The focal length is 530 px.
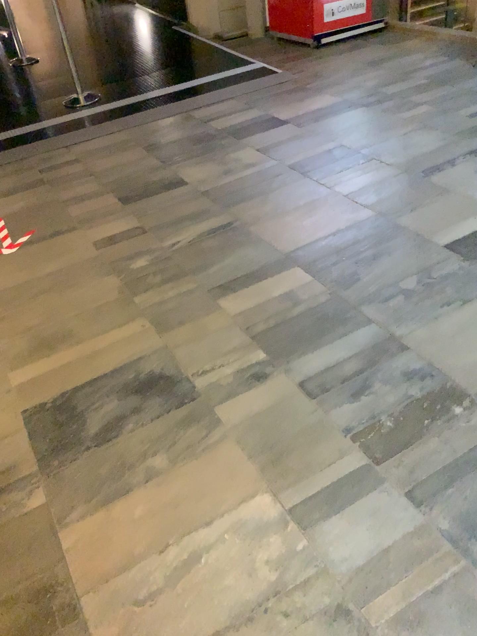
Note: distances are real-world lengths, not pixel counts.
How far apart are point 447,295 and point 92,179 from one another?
8.32 feet

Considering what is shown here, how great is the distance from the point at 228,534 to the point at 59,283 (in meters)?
1.65

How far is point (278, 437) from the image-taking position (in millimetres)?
1748

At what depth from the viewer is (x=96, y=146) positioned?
4.18 metres

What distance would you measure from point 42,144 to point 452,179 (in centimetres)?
321

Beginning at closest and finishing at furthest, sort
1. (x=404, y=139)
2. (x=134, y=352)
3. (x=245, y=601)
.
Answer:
(x=245, y=601) → (x=134, y=352) → (x=404, y=139)

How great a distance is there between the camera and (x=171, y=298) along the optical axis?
244 centimetres

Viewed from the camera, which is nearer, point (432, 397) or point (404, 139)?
point (432, 397)

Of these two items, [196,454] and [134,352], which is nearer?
[196,454]

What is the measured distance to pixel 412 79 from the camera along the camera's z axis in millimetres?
4582

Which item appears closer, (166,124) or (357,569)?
(357,569)

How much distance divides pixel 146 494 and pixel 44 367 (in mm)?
812

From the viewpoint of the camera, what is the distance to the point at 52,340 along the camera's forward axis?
2.31 metres

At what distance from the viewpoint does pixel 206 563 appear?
1.44 metres

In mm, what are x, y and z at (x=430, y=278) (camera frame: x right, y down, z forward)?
(846, -145, 2324)

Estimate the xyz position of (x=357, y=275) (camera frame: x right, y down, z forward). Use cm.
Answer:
(55, -16, 241)

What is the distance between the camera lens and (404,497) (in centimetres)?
152

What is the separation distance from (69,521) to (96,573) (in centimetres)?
20

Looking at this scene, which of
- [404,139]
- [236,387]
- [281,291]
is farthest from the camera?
[404,139]

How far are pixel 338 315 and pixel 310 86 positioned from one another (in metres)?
3.28

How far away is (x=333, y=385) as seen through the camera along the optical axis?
1905mm

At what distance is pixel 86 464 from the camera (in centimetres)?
174

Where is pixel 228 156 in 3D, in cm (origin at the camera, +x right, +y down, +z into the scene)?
(-6, -108, 371)
